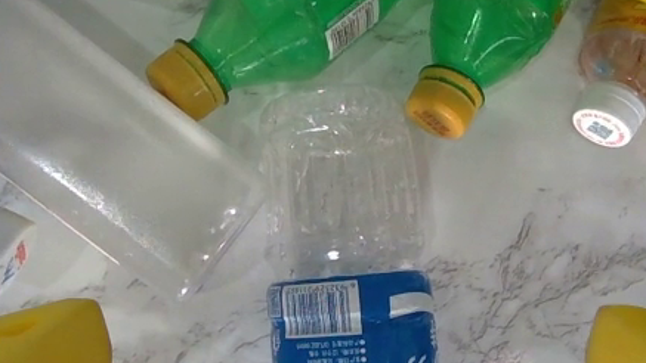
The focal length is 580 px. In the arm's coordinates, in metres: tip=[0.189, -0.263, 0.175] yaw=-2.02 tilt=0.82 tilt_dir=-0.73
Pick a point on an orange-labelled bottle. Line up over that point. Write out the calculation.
Orange-labelled bottle: pixel (629, 55)
Going straight down, the gripper lands at: (239, 316)
Error right in the picture ≈ 0.175 m
Error up in the picture ≈ 0.125 m
Picture right, in the arm's axes = (cos(yaw), sin(yaw)) = (cos(-2.02), sin(-2.02)) = (-0.434, -0.901)
Picture up, in the arm's axes = (-sin(yaw), cos(yaw)) = (0.901, -0.434)
Move = error right × picture right + error up × picture up = 0.175 × (-0.434, -0.901) + 0.125 × (0.901, -0.434) = (0.037, -0.212) m
New position = tip + move = (0.189, -0.263) + (0.037, -0.212) = (0.226, -0.475) m
Distance to move = √(0.037² + (-0.212)²) = 0.215 m
Lined up to begin with (within 0.02 m)? 0.215 ≥ 0.02, so no
